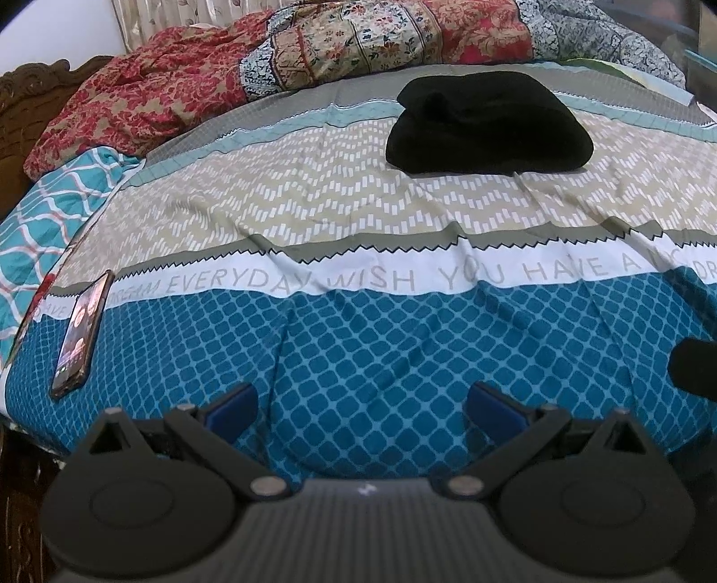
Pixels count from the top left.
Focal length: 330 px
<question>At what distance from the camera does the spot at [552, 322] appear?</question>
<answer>17.2 cm.</answer>
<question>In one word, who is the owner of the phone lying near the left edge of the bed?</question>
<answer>Unknown</answer>
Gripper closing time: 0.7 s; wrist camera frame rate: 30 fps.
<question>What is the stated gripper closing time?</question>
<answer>0.7 s</answer>
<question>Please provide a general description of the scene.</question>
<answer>The scene shows a bed covered with a patterned sheet that has bands of blue, white, beige and grey, with a line of printed lettering. A folded black cloth item and a phone lie on the bed, and a rumpled floral quilt is bunched along its far side. Dark gripper parts are visible in the lower part of the view.</answer>
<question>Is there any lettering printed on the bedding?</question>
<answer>Yes, there is lettering printed on the bedding.</answer>
